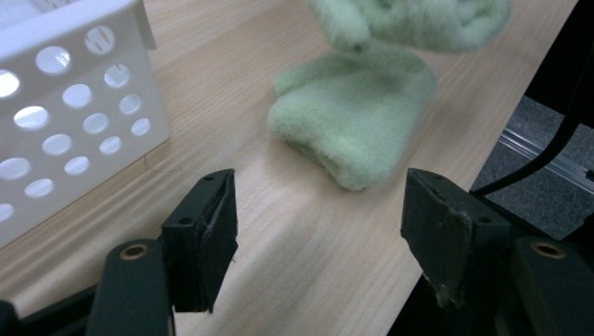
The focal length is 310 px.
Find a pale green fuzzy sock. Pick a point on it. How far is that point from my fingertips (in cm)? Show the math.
Where the fingertips would meet: pixel (322, 188), depth ~ 11.4 cm
Pale green fuzzy sock: pixel (353, 95), depth ~ 16.7 cm
Ahead = object depth - fingertip depth = 16.7 - 11.4 = 5.3 cm
Right of the fingertips ~ 2.2 cm
Down from the fingertips ~ -4.7 cm
Total distance = sqrt(ahead**2 + right**2 + down**2) = sqrt(5.3**2 + 2.2**2 + (-4.7)**2) = 7.4 cm
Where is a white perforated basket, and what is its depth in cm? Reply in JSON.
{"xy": [83, 119], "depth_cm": 11.3}
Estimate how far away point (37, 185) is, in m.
0.116
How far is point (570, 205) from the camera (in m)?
0.995
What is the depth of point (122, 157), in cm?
14.1
